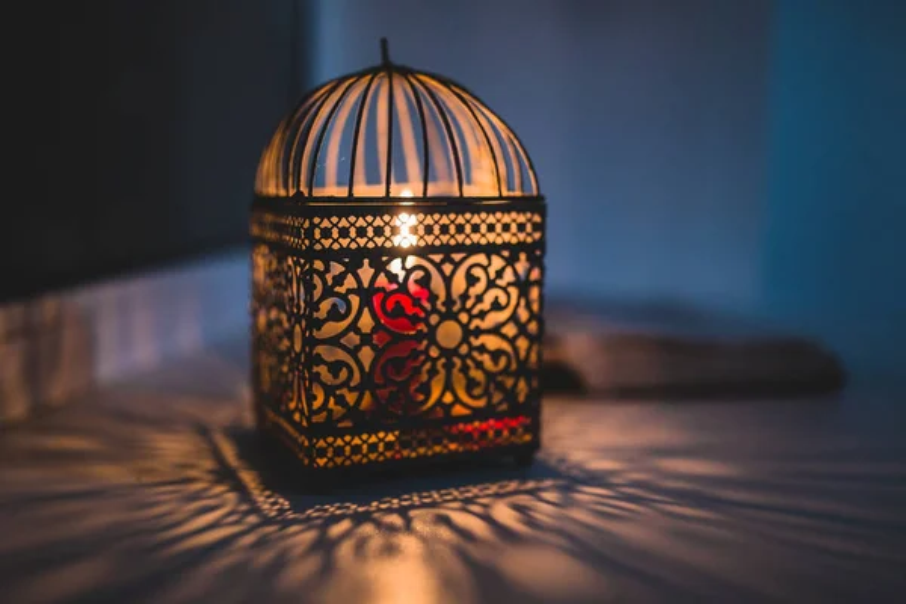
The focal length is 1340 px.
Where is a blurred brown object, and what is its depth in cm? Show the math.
Location: (678, 355)
Endpoints: (545, 343), (844, 373)
Apparent size = √((844 − 545)² + (373 − 343)²) = 301 px
Real size ≈ 15.9 cm
Depth = focal length × real size ÷ apparent size = 1340 × 15.9 ÷ 301 = 70.8 cm
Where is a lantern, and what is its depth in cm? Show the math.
Location: (396, 277)
Endpoints: (384, 41), (402, 461)
Apparent size = √((402 − 384)² + (461 − 41)²) = 420 px
Real size ≈ 17.2 cm
Depth = focal length × real size ÷ apparent size = 1340 × 17.2 ÷ 420 = 54.9 cm
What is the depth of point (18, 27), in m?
0.630
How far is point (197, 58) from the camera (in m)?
0.842
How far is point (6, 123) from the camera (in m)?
0.622
